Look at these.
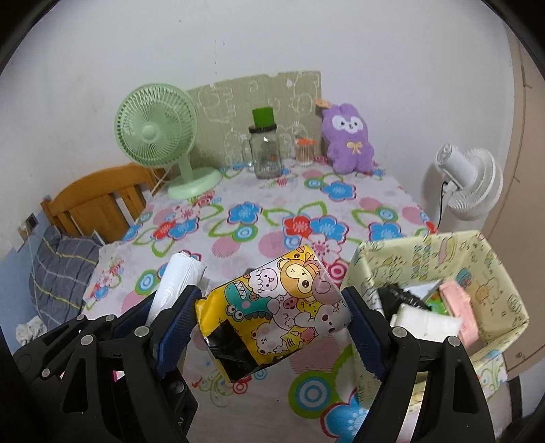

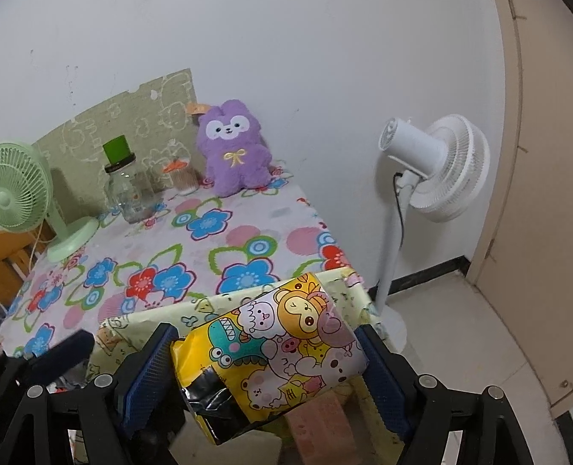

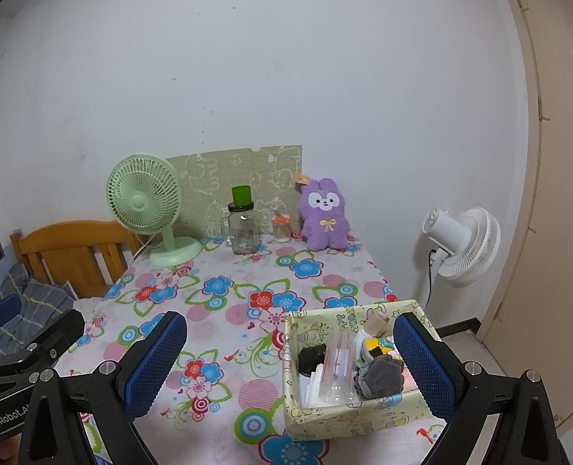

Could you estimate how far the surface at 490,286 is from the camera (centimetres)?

~98.5 cm

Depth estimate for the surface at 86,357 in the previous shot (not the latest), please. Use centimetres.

~11.3 cm

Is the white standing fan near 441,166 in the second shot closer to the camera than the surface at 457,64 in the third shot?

Yes

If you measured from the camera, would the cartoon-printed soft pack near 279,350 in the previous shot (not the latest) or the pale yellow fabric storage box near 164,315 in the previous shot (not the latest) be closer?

The cartoon-printed soft pack

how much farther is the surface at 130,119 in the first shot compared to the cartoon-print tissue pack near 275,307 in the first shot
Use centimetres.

~24.0 cm

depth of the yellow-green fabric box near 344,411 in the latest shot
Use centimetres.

~18.4 cm

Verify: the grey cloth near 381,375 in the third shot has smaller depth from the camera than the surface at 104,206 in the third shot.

Yes

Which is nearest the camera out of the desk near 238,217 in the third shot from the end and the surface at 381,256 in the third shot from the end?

The surface at 381,256 in the third shot from the end

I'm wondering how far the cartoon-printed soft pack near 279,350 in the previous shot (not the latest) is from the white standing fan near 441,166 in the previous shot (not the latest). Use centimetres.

~60.1 cm

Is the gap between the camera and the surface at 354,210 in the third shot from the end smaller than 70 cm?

Yes

